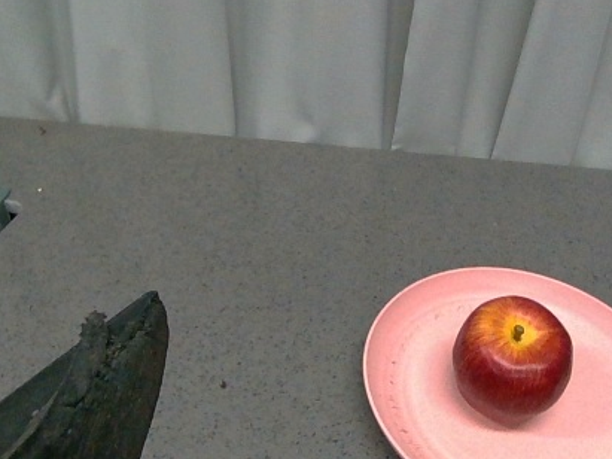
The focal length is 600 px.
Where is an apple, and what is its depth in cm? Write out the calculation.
Location: (512, 352)
Edges: (478, 410), (546, 308)
Apparent size = √((546 - 478)² + (410 - 308)²) = 123 px
True size ≈ 8.2 cm
Distance = focal length · true size / apparent size = 600 · 8.2 / 123 = 40.0 cm
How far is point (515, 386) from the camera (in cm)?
37.3
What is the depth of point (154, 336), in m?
0.09
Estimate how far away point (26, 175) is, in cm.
64.9
